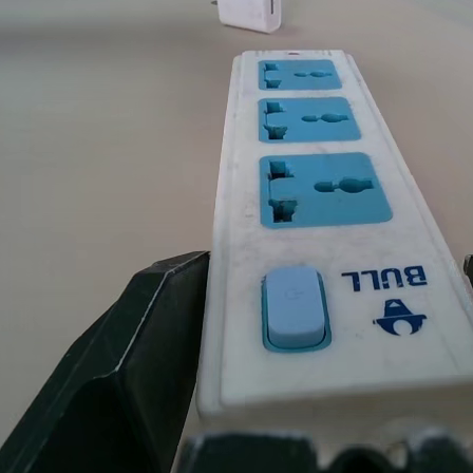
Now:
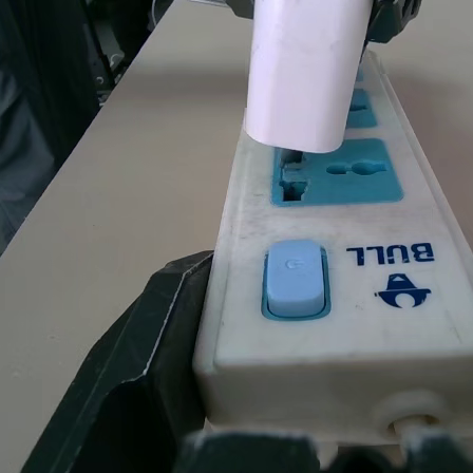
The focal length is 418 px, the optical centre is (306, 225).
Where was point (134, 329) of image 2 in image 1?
on the gripper
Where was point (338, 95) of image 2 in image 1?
moved
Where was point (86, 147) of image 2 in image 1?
out of view
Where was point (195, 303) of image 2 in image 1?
on the gripper
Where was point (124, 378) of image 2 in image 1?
on the gripper
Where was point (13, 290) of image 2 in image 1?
out of view
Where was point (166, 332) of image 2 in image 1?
on the gripper
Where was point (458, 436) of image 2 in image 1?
on the gripper
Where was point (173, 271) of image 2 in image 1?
on the gripper
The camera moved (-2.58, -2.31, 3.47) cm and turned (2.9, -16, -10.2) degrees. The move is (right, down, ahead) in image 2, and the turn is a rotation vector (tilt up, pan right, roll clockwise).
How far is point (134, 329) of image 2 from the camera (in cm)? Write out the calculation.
In image 1: it moves with the camera, so can't triangulate
Depth by eye ≈ 6.3 cm
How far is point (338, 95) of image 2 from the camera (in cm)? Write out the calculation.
In image 1: it moved, so can't triangulate
Depth by eye ≈ 7.8 cm
